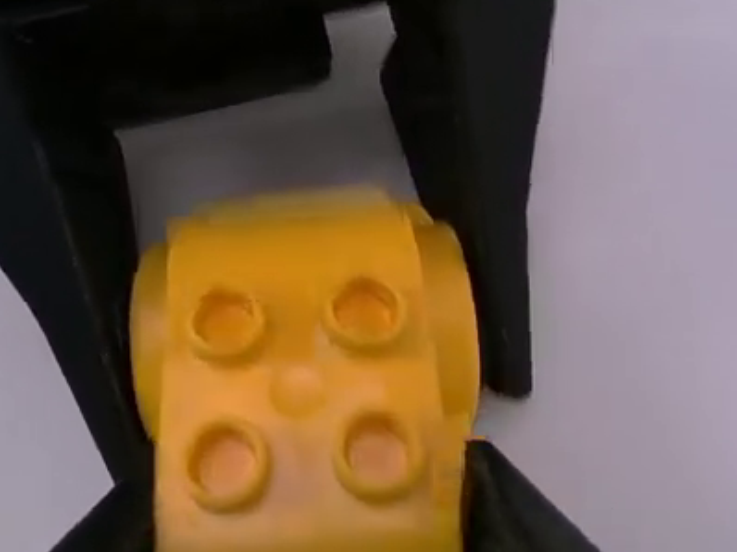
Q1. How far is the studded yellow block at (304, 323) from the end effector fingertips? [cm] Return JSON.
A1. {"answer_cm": 2.4}

